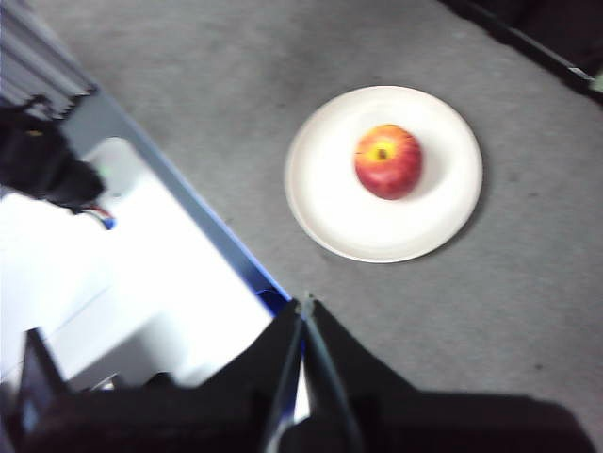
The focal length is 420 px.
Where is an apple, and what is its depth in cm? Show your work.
Pixel: (388, 158)
Edges: (388, 124), (388, 199)
Size in pixels = 199 - 124 = 75 px
Real size ≈ 7.4 cm
Distance = focal length × real size / size in pixels = 420 × 7.4 / 75 = 41.4 cm
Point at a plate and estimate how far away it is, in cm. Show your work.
Pixel: (363, 226)
Edges: (285, 174), (481, 174)
Size in pixels = 481 - 285 = 196 px
Real size ≈ 20.5 cm
Distance = focal length × real size / size in pixels = 420 × 20.5 / 196 = 43.9 cm
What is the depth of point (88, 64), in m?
0.615
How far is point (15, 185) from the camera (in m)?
0.420
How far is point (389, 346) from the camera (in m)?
0.421
